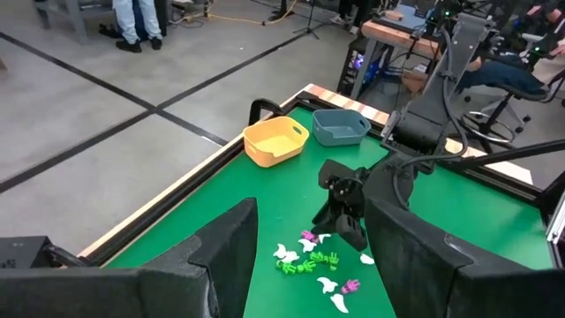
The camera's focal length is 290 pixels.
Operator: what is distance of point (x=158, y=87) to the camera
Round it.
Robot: 104 inches
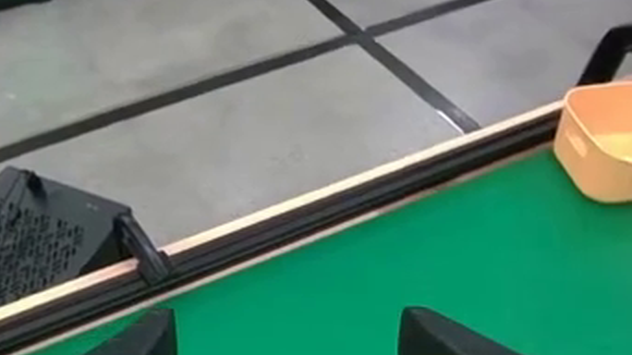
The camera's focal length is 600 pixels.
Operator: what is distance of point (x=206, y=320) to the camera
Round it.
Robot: 18 inches
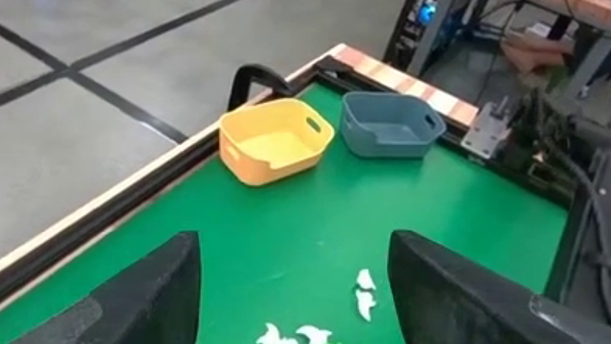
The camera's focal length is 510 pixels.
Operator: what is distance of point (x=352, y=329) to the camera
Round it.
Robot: 22 inches
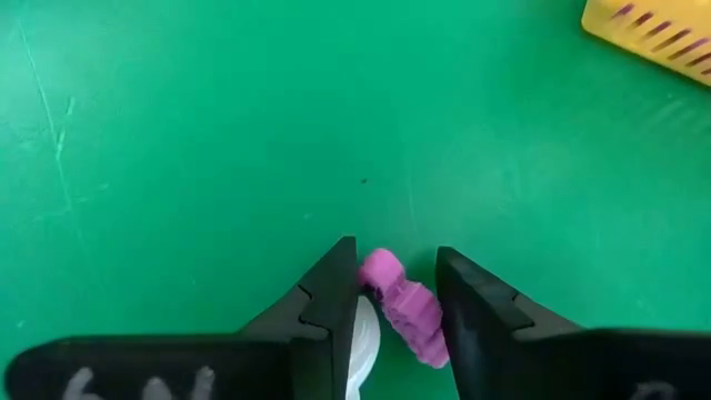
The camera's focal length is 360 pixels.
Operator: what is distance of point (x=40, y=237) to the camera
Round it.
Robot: 4 inches
